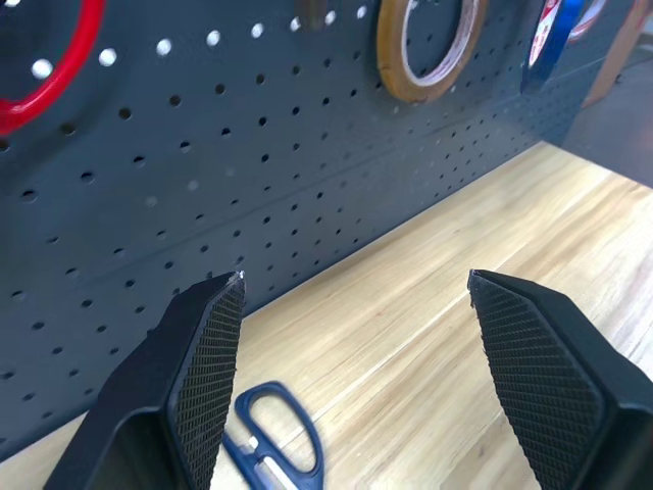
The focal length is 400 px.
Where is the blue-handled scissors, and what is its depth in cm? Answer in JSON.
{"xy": [248, 461], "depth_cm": 24.5}
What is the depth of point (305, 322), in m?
0.323
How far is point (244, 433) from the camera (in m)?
0.257
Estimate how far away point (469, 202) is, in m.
0.454
